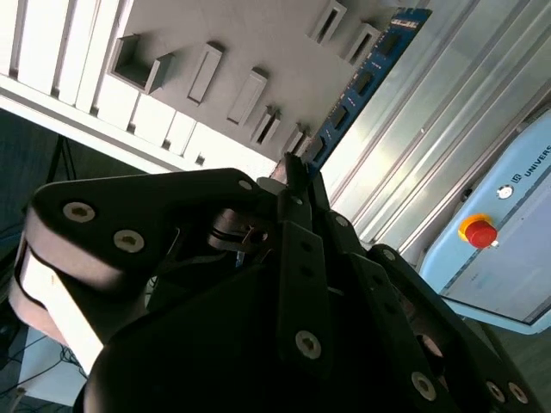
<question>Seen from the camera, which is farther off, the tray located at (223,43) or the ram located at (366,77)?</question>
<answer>the tray</answer>
